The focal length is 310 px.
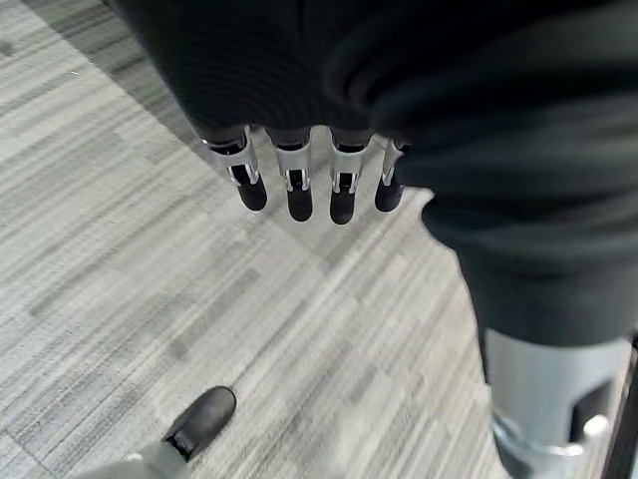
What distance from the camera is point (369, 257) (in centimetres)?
77.4

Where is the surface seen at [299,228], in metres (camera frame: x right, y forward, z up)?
(-0.063, 0.743, 0.071)

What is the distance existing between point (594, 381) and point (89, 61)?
3.381 ft

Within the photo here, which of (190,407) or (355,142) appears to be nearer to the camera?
(355,142)

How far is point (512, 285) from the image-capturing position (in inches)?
2.31

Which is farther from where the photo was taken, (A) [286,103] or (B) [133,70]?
(B) [133,70]

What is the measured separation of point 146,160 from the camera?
69.1 centimetres

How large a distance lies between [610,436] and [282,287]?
0.869 meters

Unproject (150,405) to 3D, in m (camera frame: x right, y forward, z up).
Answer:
(-0.306, 0.546, -0.258)

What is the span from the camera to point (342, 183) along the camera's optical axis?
0.573ft

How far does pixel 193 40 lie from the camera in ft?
0.219

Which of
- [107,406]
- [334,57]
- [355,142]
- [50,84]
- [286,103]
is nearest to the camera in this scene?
[334,57]

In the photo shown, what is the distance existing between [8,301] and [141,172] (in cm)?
33.4

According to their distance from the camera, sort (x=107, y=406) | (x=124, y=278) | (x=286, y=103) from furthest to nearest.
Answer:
(x=124, y=278) > (x=107, y=406) > (x=286, y=103)

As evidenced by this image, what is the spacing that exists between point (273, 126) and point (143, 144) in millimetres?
759

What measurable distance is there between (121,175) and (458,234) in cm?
78.1

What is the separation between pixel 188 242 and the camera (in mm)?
658

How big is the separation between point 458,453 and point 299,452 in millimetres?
356

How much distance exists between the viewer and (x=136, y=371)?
55.5 centimetres

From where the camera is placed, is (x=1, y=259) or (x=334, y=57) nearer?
(x=334, y=57)

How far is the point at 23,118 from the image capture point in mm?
652

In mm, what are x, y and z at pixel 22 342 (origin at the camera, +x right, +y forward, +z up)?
(-512, 524, -144)

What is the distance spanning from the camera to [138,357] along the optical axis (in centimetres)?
56.3
